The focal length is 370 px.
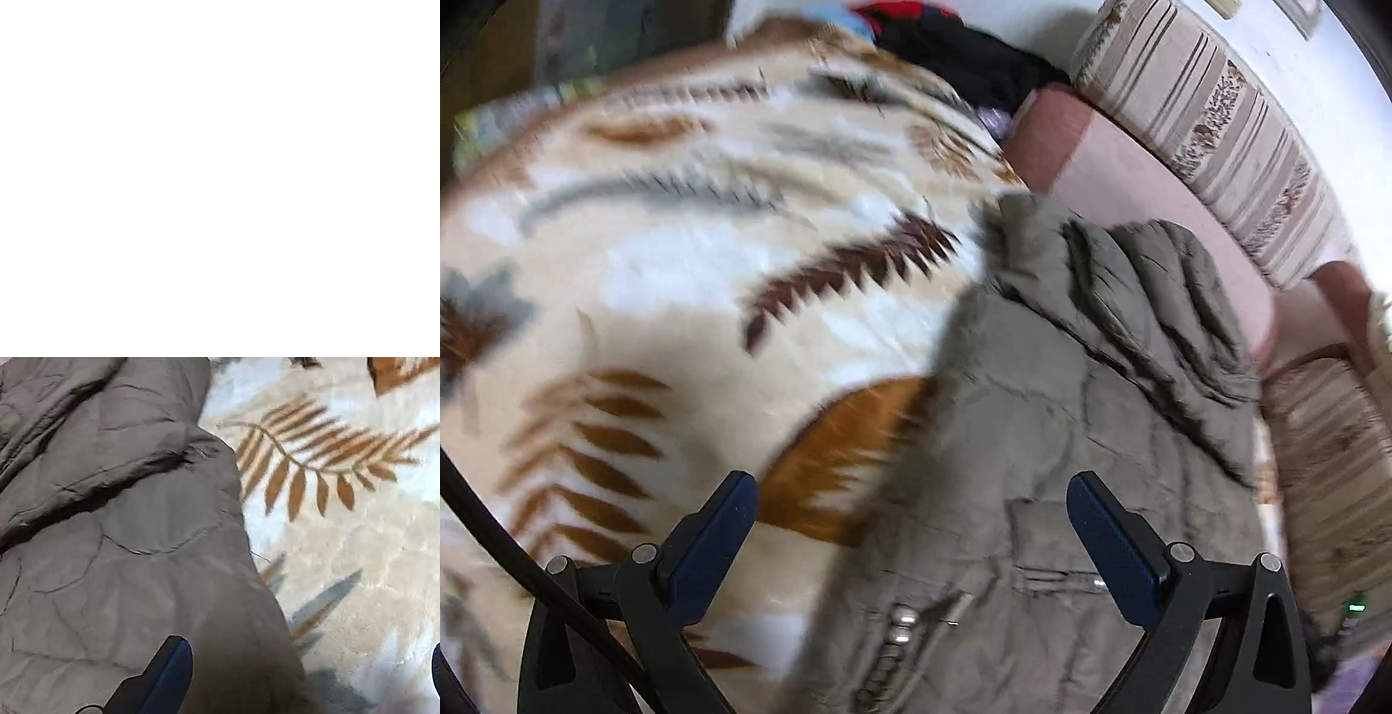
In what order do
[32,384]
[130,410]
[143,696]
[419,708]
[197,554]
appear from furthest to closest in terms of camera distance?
[32,384], [130,410], [197,554], [419,708], [143,696]

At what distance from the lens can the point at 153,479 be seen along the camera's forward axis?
261mm

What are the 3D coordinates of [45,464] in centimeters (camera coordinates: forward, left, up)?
(29.2, 15.7, 6.1)

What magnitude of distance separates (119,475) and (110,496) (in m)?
0.022

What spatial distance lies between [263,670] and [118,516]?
0.538 ft

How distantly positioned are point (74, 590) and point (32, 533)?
11.4 cm

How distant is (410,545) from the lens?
17.9cm

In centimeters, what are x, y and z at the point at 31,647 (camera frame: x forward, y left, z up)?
(21.0, 12.8, -6.9)

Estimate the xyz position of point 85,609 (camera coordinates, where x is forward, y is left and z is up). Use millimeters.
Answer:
(211, 84, -43)

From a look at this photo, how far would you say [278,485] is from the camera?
25.8 centimetres

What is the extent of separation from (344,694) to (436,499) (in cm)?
12.8

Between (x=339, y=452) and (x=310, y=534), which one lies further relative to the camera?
(x=339, y=452)

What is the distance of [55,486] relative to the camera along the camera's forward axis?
275 millimetres

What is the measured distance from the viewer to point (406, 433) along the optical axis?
0.786 ft

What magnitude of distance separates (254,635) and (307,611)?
0.170 ft

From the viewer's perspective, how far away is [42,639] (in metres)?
0.210

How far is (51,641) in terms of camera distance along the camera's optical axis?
0.675 ft

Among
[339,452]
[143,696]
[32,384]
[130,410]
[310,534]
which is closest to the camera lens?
[143,696]

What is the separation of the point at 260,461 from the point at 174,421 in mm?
74

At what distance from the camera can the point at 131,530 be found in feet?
0.774

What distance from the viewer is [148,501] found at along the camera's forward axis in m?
0.245

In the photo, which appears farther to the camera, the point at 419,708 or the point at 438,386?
the point at 438,386

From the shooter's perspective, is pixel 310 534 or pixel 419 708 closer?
pixel 419 708
